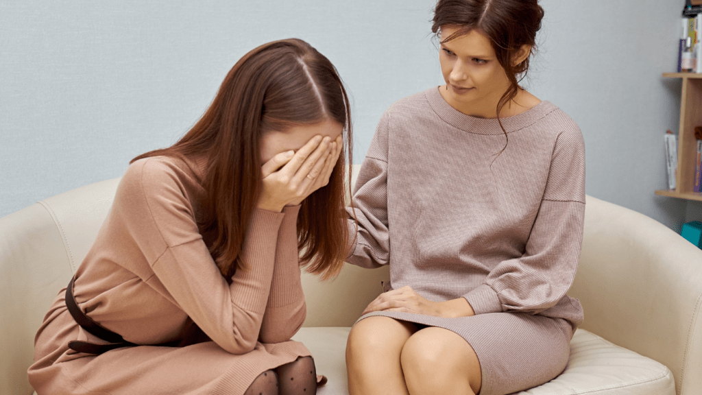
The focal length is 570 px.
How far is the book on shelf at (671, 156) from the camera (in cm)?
263.1
